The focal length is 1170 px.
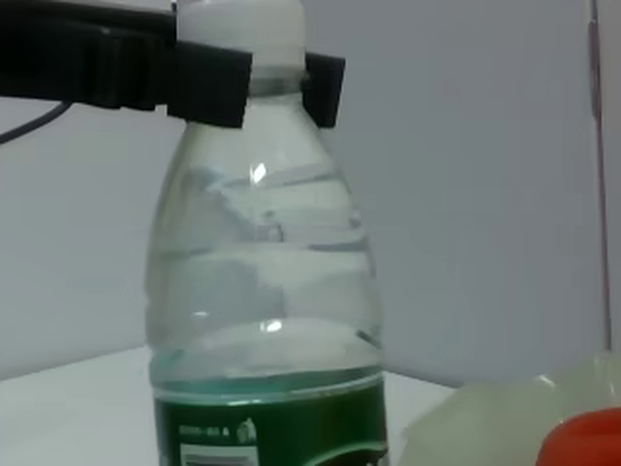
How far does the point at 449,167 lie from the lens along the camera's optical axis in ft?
2.360

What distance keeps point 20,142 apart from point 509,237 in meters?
0.388

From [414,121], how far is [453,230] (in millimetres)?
71

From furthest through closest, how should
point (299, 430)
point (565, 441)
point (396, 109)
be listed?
point (396, 109), point (565, 441), point (299, 430)

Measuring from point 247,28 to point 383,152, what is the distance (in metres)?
0.468

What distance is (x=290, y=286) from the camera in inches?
11.50

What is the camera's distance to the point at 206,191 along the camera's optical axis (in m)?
0.297

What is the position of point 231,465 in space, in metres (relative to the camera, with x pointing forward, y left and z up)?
(0.289, 0.019, -0.058)

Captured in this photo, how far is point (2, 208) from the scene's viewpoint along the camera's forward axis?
875 millimetres

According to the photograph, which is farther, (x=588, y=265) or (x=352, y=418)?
(x=588, y=265)

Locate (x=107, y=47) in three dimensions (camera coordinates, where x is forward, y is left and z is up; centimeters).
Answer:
(29.7, 5.1, 4.7)

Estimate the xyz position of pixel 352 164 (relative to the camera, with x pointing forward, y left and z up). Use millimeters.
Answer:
(793, -27, 46)

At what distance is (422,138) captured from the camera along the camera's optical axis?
734 millimetres

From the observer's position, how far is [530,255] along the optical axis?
67.9 centimetres

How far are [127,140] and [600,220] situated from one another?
417mm

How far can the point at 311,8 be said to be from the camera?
79.8 cm

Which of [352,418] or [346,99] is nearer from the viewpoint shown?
[352,418]

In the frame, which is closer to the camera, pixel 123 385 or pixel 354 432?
pixel 354 432

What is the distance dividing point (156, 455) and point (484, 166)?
0.828 feet

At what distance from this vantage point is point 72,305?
910mm

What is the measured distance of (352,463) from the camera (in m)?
0.294

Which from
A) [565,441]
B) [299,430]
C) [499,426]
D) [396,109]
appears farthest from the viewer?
[396,109]

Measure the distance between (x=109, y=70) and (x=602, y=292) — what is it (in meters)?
0.407
